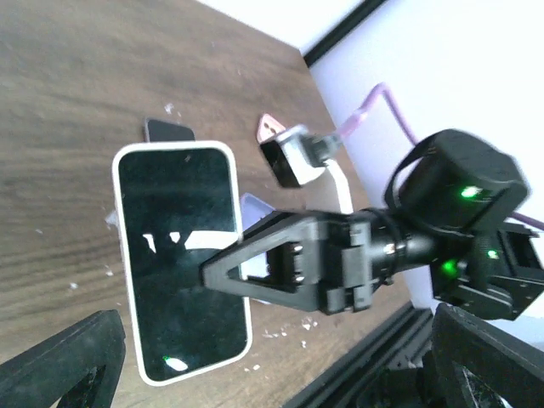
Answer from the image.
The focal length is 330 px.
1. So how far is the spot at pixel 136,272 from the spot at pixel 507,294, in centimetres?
About 27.3 centimetres.
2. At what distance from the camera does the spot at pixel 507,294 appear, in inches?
About 10.1 inches.
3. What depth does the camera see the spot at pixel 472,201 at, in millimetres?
About 222 millimetres.
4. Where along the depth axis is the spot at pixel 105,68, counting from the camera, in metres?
About 0.420 metres.
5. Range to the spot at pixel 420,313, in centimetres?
About 75.1 centimetres.
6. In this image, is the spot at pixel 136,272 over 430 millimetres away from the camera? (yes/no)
No.
